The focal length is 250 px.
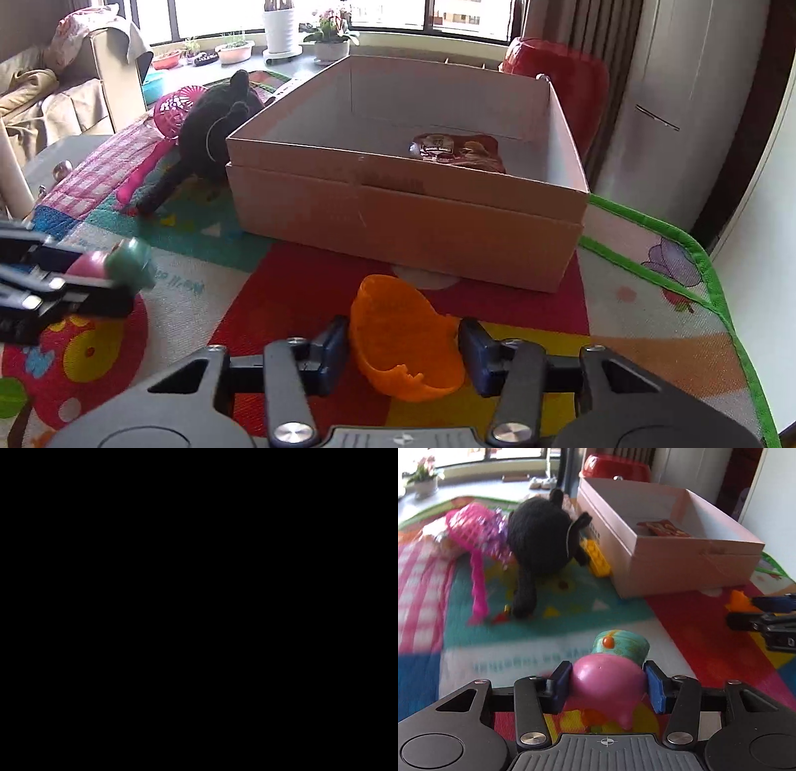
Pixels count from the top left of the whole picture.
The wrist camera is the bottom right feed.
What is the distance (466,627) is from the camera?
0.192 meters

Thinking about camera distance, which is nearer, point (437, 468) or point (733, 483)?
point (733, 483)

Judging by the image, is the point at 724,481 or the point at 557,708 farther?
the point at 724,481

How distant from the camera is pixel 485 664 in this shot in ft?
0.560

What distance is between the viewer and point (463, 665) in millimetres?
166

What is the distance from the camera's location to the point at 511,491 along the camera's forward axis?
2.023 meters

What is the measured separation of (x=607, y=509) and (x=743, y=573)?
193 millimetres

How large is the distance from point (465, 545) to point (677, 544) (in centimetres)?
21.5

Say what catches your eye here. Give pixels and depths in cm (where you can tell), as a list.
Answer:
- colourful play mat (688, 626): 23.1 cm
- black plush toy (539, 546): 22.3 cm
- orange toy (736, 599): 22.4 cm
- yellow brick (597, 556): 27.6 cm
- pink net basket (475, 526)
- box (672, 566): 23.5 cm

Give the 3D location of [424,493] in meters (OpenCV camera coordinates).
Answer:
(-1.744, -1.145, 1.835)

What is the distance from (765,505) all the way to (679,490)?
565 millimetres

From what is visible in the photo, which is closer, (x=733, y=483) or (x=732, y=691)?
(x=732, y=691)

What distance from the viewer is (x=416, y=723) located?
5.6 centimetres

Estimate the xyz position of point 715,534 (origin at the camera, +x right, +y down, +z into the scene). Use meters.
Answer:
(0.186, -0.117, 0.347)

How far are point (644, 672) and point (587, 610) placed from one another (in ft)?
0.373

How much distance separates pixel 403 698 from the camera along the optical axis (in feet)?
0.429

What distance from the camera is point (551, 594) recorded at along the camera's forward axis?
0.785 feet

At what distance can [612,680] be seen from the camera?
0.112m
